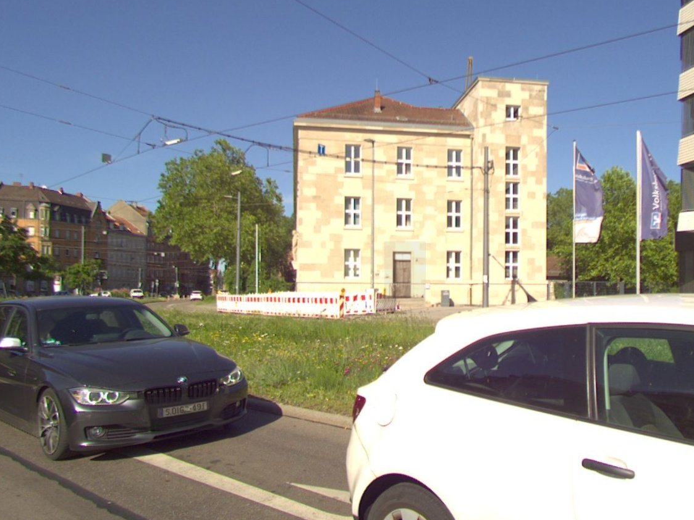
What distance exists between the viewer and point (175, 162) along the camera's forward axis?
70006 millimetres

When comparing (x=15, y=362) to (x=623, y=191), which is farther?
(x=623, y=191)

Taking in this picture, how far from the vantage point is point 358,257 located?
42.9m

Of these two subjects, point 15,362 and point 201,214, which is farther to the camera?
point 201,214

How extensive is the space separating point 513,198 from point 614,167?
3218cm

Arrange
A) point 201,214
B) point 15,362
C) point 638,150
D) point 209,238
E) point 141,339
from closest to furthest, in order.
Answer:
point 15,362
point 141,339
point 638,150
point 209,238
point 201,214

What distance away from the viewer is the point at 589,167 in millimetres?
24287

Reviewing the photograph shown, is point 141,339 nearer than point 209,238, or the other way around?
point 141,339

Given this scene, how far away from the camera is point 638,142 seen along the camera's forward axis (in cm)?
2238

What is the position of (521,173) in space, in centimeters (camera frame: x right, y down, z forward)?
(1209, -588, 4208)

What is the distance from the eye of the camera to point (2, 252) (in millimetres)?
75610

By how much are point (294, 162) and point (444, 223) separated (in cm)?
1585

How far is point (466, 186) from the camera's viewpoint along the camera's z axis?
142ft

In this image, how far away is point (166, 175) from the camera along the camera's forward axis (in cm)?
7109

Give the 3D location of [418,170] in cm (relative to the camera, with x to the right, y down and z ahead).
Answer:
(500, -609, 4291)

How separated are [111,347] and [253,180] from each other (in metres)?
62.6

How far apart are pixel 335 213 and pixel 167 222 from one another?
29697 mm

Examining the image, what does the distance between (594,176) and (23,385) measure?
2298 centimetres

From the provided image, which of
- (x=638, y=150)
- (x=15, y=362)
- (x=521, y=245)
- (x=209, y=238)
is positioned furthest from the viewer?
(x=209, y=238)

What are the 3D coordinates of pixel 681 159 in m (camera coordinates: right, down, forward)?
(18.91, -5.57, 33.48)

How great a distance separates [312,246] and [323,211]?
2.41 m

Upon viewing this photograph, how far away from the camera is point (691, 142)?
108 feet

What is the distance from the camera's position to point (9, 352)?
6408 millimetres
